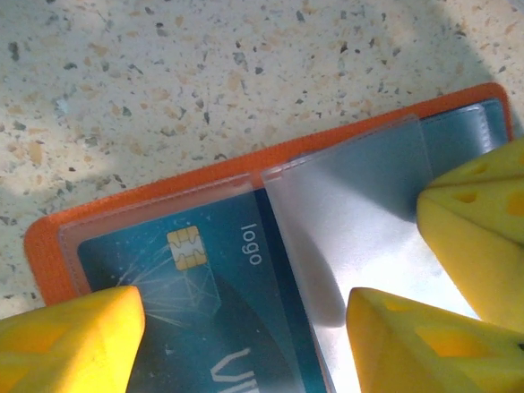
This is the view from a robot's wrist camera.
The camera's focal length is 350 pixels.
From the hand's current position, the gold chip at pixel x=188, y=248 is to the left.
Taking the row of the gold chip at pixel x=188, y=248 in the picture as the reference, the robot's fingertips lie below it.
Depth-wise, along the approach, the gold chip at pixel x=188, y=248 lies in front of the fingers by 0.4 inches.
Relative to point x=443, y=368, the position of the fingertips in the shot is higher.
